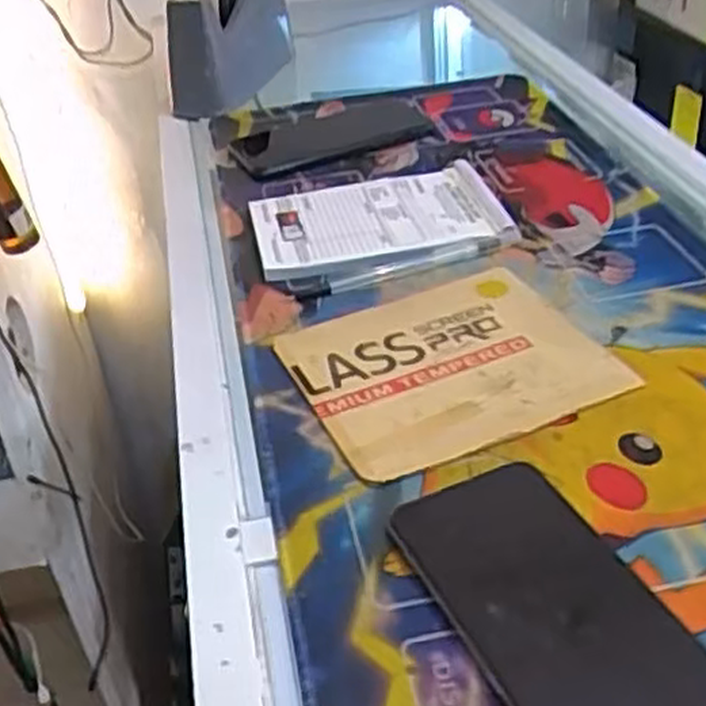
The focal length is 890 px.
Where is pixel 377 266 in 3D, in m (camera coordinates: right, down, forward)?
(0.016, -0.056, 0.571)

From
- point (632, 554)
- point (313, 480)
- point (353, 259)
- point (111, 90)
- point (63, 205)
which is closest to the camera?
point (632, 554)

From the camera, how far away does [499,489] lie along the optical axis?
15.78 inches

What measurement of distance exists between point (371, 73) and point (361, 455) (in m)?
0.931

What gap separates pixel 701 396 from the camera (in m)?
0.449

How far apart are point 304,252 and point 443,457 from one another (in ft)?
0.682

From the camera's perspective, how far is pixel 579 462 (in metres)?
0.420

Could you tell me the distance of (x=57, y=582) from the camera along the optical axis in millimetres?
925

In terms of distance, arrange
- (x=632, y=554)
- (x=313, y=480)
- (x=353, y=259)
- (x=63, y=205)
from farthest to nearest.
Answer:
(x=63, y=205) > (x=353, y=259) > (x=313, y=480) > (x=632, y=554)

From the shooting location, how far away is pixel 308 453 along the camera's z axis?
1.450 ft

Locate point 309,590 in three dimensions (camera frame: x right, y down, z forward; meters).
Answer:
(-0.018, 0.098, 0.370)

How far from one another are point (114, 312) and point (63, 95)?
32.9 cm

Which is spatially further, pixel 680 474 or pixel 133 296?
pixel 133 296

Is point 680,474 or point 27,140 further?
point 27,140

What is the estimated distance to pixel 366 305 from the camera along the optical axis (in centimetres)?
54.0

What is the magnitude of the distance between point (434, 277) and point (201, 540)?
24.2cm

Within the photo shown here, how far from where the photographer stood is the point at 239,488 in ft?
1.402

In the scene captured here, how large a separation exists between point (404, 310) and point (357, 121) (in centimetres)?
29.7

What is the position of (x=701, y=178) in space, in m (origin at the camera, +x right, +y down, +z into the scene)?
(0.241, -0.121, 0.619)

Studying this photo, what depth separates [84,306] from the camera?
4.220 feet

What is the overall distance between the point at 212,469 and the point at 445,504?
0.389 ft

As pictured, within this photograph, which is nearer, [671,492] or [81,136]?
[671,492]

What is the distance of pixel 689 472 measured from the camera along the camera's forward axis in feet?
1.327
